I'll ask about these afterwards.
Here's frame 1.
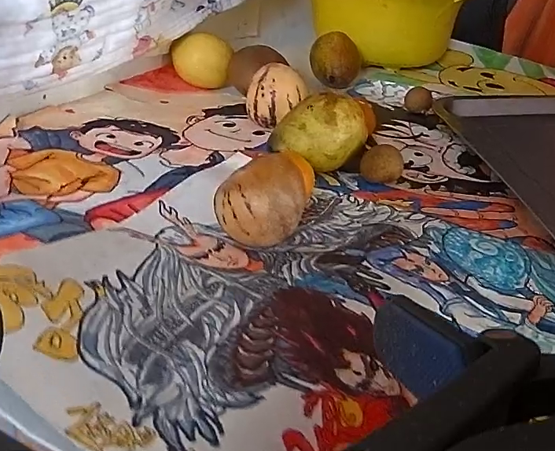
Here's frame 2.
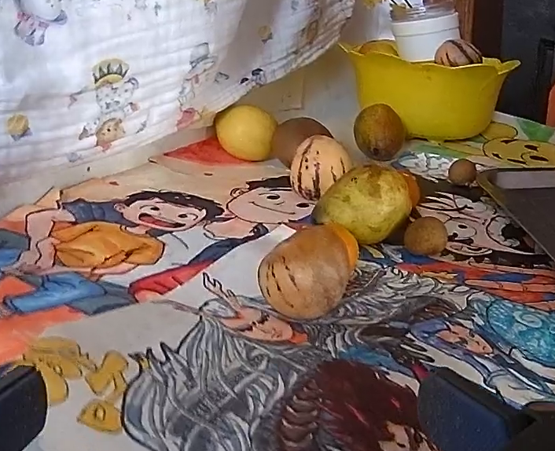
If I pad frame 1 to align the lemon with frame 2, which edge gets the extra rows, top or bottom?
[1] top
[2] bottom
1
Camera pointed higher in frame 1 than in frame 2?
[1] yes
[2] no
2
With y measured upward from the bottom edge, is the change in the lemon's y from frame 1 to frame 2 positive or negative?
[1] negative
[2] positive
1
